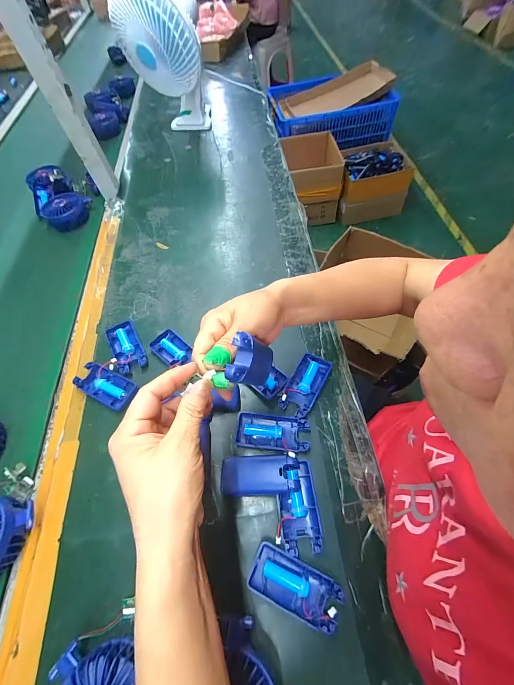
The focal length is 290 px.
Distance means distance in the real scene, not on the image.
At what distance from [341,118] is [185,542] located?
1.728m

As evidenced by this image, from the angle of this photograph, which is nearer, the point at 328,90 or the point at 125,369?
the point at 125,369

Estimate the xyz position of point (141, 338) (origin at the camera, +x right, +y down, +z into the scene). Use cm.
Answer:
(-18.7, -0.5, 46.5)

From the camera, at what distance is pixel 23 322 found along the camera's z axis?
0.560 meters

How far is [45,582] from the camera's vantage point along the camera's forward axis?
29.8 centimetres

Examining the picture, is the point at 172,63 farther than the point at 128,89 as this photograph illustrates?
No

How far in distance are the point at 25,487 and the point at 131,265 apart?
39.0 centimetres

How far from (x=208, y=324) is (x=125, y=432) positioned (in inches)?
4.63

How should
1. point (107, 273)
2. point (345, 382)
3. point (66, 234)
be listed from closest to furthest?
point (345, 382) → point (107, 273) → point (66, 234)

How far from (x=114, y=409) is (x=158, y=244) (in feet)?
1.127

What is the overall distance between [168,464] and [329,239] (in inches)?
59.52

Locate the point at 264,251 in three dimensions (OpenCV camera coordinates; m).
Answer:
(0.013, -0.172, 0.556)

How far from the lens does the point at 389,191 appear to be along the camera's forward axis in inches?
54.34

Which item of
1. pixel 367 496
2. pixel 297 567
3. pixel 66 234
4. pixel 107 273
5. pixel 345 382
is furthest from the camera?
pixel 66 234

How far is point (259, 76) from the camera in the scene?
6.191 ft

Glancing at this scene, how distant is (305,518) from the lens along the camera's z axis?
1.058ft

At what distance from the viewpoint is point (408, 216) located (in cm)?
146.8

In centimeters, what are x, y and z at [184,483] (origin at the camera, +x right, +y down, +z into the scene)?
(-5.0, 9.7, 19.4)

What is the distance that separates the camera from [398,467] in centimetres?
31.2

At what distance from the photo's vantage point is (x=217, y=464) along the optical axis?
1.193 feet

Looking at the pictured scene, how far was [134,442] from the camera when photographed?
20.2cm

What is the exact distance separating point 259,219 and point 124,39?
490mm

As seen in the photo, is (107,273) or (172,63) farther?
(172,63)
